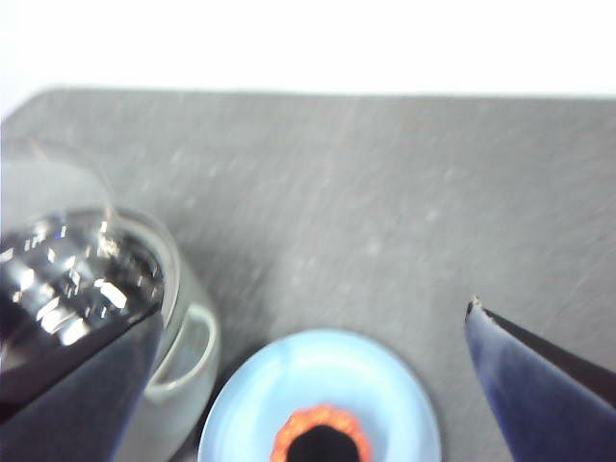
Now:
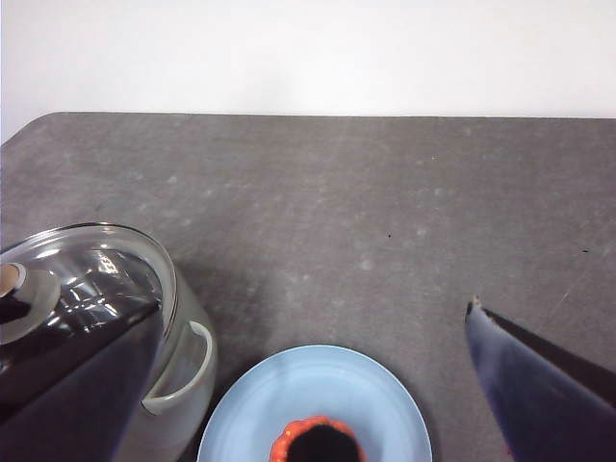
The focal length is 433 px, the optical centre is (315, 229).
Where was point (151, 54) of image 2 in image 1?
[153, 26]
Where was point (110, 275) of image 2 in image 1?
[109, 260]
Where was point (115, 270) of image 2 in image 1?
[115, 255]
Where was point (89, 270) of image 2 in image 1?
[89, 255]
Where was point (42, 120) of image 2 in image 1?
[44, 97]
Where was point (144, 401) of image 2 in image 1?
[146, 391]
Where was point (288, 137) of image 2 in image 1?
[294, 114]
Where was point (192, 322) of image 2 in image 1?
[194, 308]
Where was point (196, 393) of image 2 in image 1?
[199, 380]
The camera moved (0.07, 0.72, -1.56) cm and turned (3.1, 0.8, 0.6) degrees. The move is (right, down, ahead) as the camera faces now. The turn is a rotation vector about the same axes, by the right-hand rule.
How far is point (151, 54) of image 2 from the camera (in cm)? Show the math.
In image 1: (153, 26)
Lens distortion: small
Corrected for the turn = (153, 26) rotated by (-3.1, -0.8, -0.6) degrees = (148, 55)
Disparity in x = 148 - 151 = -3 px, too small to triangulate
Depth by eye ~ 79.3 cm
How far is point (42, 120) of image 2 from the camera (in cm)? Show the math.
In image 1: (44, 97)
Lens distortion: small
Corrected for the turn = (44, 97) rotated by (-3.1, -0.8, -0.6) degrees = (38, 124)
Disparity in x = 38 - 42 = -4 px, too small to triangulate
Depth by eye ~ 92.1 cm
